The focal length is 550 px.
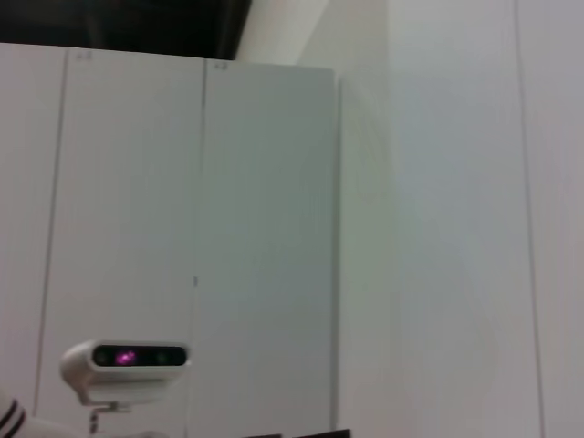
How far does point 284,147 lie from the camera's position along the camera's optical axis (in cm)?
143.5

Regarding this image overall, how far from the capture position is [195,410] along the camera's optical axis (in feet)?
4.398

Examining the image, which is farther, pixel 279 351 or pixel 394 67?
pixel 279 351

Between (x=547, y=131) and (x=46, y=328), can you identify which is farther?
(x=46, y=328)

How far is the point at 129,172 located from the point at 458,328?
0.905m

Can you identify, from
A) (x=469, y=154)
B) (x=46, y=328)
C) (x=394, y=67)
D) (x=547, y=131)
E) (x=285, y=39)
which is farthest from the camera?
(x=285, y=39)

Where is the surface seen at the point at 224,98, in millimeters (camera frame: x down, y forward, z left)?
(-318, 1429, 191)

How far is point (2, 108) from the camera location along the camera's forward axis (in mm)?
1354

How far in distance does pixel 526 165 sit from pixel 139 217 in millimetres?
962

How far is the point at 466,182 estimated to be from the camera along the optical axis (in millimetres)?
813

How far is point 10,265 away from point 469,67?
111.1 centimetres

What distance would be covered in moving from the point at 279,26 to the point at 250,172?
91.5 cm

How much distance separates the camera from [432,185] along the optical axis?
2.977 ft

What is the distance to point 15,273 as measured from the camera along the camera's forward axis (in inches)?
52.02

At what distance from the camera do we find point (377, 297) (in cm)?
112.4

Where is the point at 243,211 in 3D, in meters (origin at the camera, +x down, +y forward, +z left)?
(-0.025, 1.404, 0.139)

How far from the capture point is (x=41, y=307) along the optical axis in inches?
51.94

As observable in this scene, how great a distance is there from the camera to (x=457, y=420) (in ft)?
2.665

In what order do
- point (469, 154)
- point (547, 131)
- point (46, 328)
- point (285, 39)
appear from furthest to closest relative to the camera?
1. point (285, 39)
2. point (46, 328)
3. point (469, 154)
4. point (547, 131)

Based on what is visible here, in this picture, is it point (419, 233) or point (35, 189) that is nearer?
point (419, 233)

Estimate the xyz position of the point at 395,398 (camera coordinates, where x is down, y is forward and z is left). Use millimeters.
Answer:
(325, 1019, -179)

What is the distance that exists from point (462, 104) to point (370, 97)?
417 millimetres

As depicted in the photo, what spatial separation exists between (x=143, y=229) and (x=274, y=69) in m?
0.533
